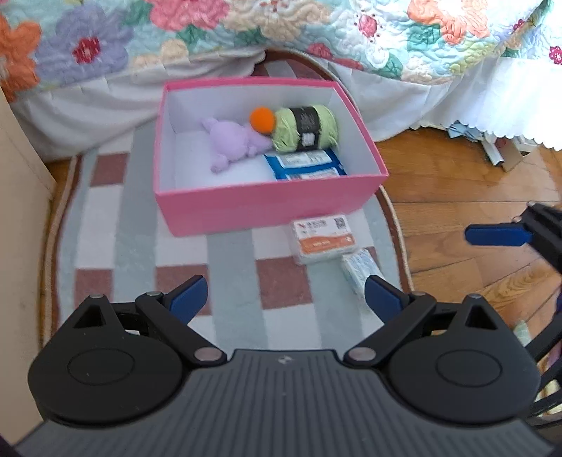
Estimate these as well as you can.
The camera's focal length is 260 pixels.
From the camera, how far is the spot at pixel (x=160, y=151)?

0.282 m

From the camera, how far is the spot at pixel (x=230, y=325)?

0.299 m

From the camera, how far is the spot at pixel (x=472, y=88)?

0.462 m

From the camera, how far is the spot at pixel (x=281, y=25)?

0.323 m

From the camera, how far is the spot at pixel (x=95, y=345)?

0.051 m

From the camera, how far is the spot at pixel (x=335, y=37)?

0.333 m

